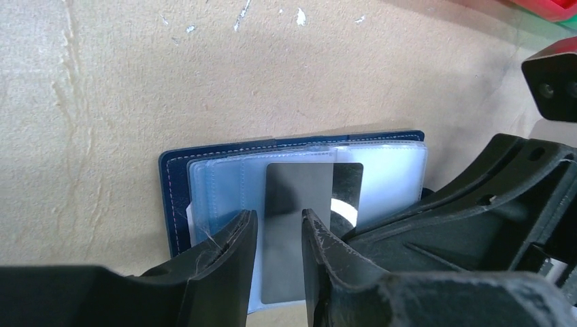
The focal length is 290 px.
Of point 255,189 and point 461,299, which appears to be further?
point 255,189

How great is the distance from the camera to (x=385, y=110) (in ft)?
0.602

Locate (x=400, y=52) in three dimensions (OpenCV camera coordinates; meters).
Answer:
(0.065, -0.069, 0.177)

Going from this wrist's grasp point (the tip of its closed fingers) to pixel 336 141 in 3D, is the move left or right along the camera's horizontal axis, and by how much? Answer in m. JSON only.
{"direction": "right", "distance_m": 0.033}

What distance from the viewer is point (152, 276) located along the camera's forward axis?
0.065 metres

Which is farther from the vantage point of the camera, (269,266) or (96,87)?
(269,266)

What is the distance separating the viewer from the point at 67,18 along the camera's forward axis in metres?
0.103

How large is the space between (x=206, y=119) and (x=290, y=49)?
0.054 meters

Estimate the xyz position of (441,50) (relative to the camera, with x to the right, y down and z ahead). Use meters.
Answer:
(0.098, -0.077, 0.192)

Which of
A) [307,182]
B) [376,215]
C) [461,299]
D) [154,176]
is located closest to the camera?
[461,299]

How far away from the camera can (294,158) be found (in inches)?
5.88

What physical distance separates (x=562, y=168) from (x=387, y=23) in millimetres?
114

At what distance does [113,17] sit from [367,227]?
0.158 m

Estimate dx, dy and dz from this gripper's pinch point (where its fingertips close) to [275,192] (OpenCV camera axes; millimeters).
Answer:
(-1, -12, 3)

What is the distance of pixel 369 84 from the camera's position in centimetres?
17.2

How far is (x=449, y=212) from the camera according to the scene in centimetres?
15.2

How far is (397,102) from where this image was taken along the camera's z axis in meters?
0.187

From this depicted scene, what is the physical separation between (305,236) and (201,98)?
0.249ft

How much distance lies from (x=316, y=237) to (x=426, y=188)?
140mm

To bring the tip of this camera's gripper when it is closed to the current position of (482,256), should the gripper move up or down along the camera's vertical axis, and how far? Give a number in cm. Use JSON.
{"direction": "down", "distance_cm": 2.2}

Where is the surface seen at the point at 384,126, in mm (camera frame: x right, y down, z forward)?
(59, -26, 188)

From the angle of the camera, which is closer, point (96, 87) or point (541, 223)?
point (96, 87)

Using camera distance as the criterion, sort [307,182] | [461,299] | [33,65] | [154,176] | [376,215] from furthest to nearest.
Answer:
[376,215], [307,182], [154,176], [33,65], [461,299]

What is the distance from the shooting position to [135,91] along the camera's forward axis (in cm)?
11.8

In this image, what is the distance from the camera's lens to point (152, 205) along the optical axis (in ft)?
0.440

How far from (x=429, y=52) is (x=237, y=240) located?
0.170 m

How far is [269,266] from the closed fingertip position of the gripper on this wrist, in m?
0.034
